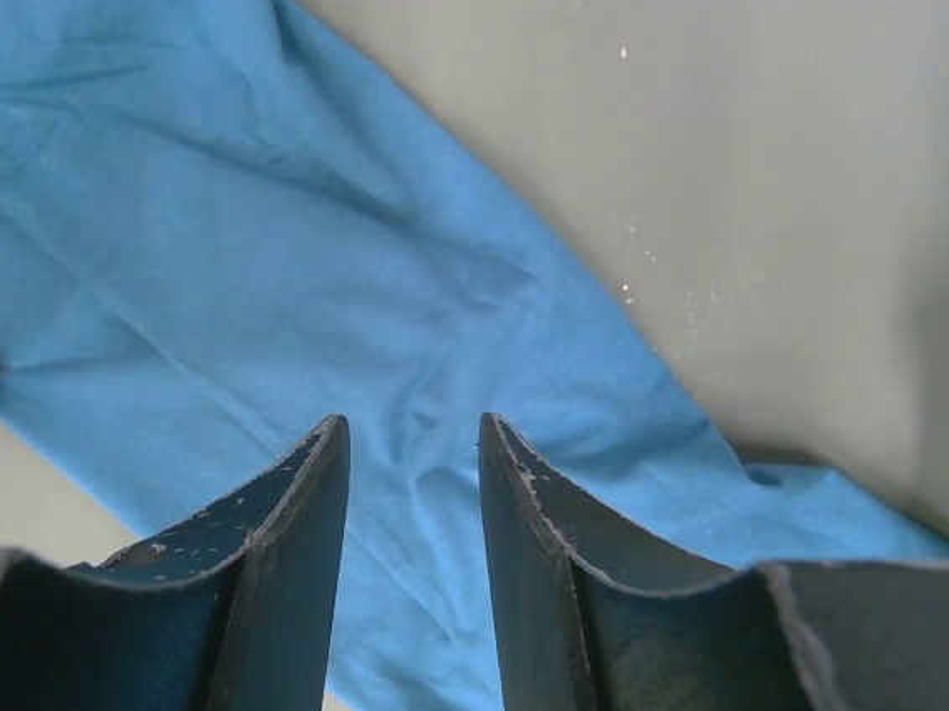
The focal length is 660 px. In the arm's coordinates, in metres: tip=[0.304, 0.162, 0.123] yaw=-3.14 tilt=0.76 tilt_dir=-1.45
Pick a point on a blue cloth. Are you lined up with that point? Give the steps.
Blue cloth: at (212, 238)
Where the gripper would land if lowered vertically: (445, 355)
Error right in the image ≈ -0.089 m
Error up in the image ≈ 0.044 m
Image right, in the arm's axes = (cos(yaw), sin(yaw)) = (cos(-3.14), sin(-3.14)) = (-1.000, -0.002)
Image up, in the arm's axes = (-sin(yaw), cos(yaw)) = (0.002, -1.000)
Move = error right * image right + error up * image up = -0.089 * (-1.000, -0.002) + 0.044 * (0.002, -1.000) = (0.089, -0.044) m
Goal = tip + move = (0.304, 0.162) + (0.089, -0.044) = (0.393, 0.118) m
Distance to move = sqrt(0.089^2 + (-0.044)^2) = 0.099 m
Lined up (within 0.02 m)? 0.099 >= 0.02, so no
